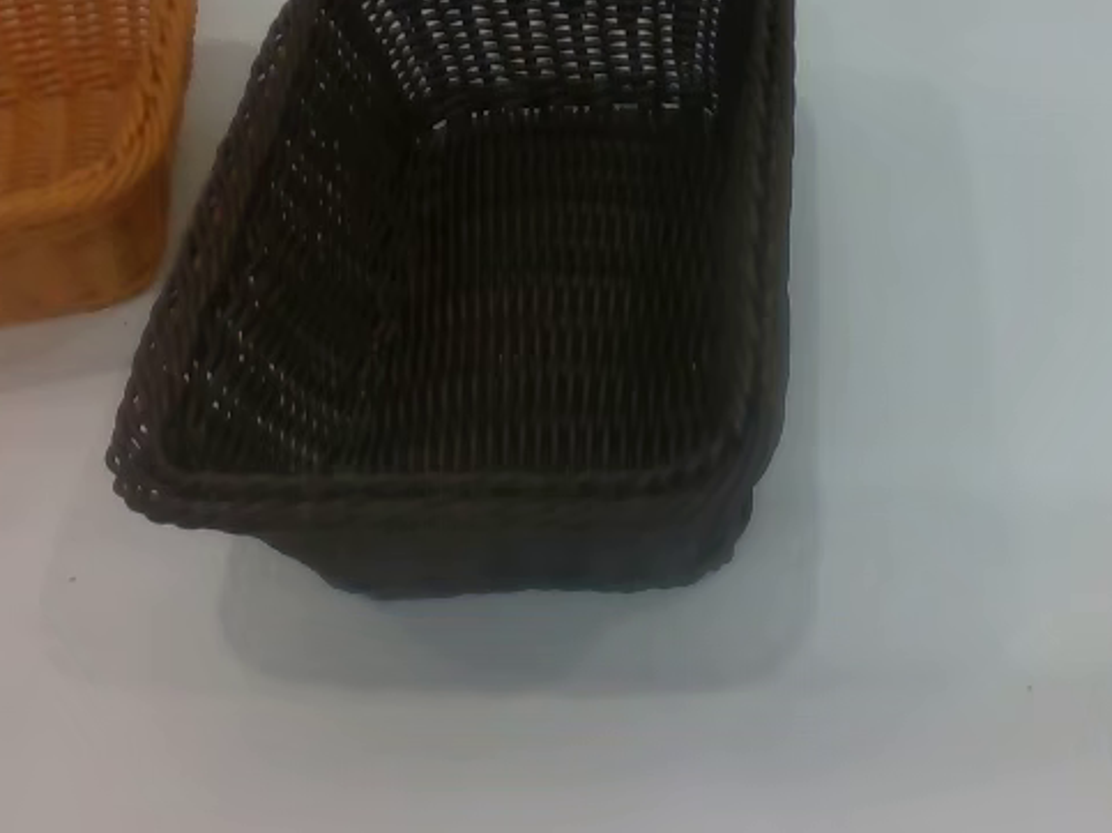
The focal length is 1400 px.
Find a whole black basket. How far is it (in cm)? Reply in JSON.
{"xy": [496, 258], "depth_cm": 54.7}
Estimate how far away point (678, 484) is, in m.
0.369
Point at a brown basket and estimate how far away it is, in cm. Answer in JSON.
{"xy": [61, 74], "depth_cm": 61.3}
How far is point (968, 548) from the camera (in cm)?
46.1
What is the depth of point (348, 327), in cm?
51.1
